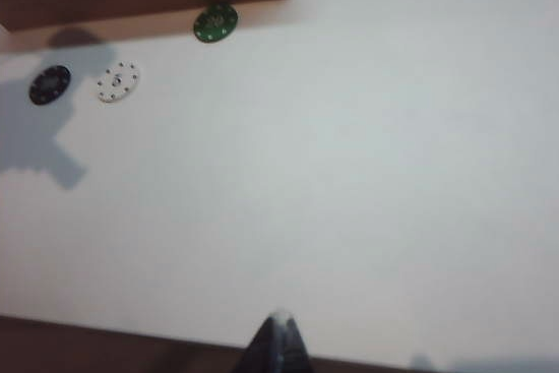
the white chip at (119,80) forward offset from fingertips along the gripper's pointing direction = 0.28 m.
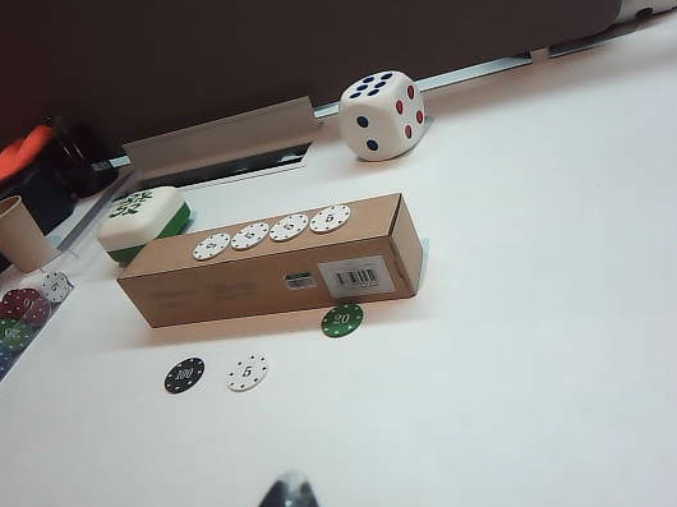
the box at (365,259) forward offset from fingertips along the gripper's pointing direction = 0.35 m.
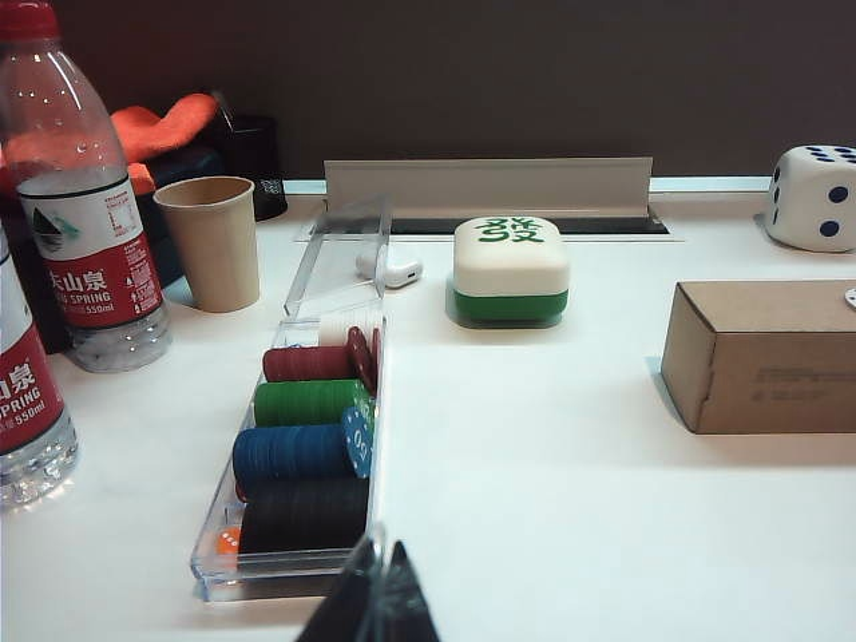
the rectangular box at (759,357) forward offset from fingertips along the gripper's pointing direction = 0.21 m.
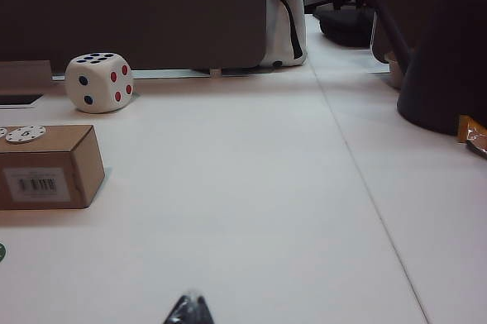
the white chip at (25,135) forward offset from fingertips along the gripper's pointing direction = 0.28 m.
